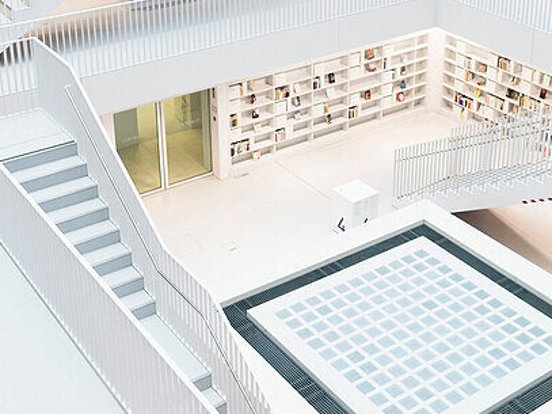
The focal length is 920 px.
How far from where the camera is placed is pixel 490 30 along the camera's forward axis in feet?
45.7

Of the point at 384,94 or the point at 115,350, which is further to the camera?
the point at 384,94

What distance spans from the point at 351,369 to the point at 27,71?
5.06m

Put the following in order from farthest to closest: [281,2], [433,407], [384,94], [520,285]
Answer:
[384,94]
[281,2]
[520,285]
[433,407]

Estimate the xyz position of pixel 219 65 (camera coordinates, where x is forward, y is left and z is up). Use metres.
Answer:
(12.79, 0.78, 1.96)

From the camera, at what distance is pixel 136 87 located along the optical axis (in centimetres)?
1222

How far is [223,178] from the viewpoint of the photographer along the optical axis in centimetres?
1549

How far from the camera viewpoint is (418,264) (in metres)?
10.9

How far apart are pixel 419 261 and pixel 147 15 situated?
17.0 feet

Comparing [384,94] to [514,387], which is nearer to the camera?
[514,387]

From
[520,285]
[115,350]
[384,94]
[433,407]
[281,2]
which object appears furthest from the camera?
[384,94]

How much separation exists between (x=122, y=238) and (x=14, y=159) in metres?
1.37

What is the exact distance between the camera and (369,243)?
11.6 metres

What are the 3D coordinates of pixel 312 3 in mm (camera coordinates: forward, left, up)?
(13718, -563, 3063)

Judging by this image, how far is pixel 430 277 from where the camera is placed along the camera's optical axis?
10.6 metres

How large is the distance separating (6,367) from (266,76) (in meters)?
9.29

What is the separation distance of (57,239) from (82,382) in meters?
1.05

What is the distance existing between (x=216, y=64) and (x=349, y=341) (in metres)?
4.88

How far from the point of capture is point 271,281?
10819mm

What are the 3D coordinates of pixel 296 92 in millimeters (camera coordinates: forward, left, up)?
(15829, -367, 1973)

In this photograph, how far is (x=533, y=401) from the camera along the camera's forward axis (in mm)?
8708

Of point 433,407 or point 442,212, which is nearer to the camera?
point 433,407

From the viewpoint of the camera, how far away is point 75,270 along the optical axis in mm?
6689
